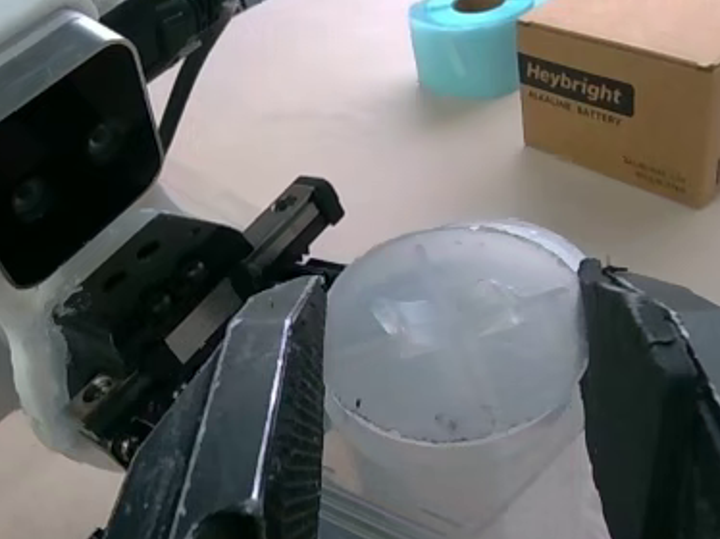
- what depth is the point at (60, 436) at
Give it in millimetres. Digits only.
= 167
- what depth is the point at (274, 307) at
Give it in millimetres. Digits only.
= 89
- what depth is the point at (426, 154) at
Give it in millimetres. Digits only.
= 471
- what depth is the point at (466, 76) at
Give it in millimetres. Digits only.
= 516
- what depth is the point at (701, 164) at
Give it in millimetres. Digits only.
= 377
- what depth is the point at (434, 231) at
Give it in millimetres. Digits only.
= 110
- Is the point at (584, 310) less than 50 mm from the camera? Reply YES or NO.
= NO
